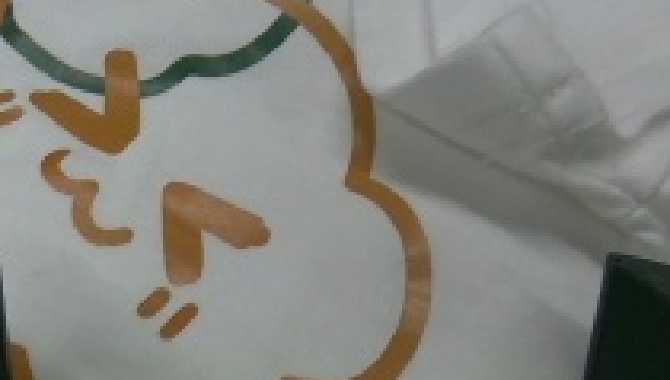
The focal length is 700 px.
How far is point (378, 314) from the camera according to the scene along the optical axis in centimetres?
10.0

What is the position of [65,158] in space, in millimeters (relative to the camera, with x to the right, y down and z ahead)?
(-49, -6, 121)

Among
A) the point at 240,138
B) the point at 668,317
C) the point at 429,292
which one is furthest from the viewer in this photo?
the point at 240,138

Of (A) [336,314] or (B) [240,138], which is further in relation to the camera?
(B) [240,138]

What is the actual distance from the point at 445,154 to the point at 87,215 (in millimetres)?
60

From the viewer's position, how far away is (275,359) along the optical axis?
96mm

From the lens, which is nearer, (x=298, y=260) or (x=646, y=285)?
(x=646, y=285)

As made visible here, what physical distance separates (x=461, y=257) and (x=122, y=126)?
64mm

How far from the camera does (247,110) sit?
0.13 meters

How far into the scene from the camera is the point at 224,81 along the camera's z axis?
131mm

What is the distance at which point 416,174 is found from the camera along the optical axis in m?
0.12

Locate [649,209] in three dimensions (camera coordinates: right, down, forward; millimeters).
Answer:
(44, 3, 105)

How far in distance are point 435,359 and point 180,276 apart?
39 mm

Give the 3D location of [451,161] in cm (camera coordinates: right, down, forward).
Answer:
(1.8, -0.4, 11.5)

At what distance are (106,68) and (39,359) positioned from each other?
0.06m

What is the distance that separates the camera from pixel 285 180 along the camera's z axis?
0.380ft

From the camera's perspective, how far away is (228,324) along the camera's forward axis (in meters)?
0.10

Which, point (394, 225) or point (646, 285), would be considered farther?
point (394, 225)

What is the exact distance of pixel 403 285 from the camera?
0.335ft

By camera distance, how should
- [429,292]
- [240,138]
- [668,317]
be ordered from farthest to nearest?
[240,138], [429,292], [668,317]

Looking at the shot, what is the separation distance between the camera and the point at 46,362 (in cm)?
9.4

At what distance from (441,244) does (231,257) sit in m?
0.03
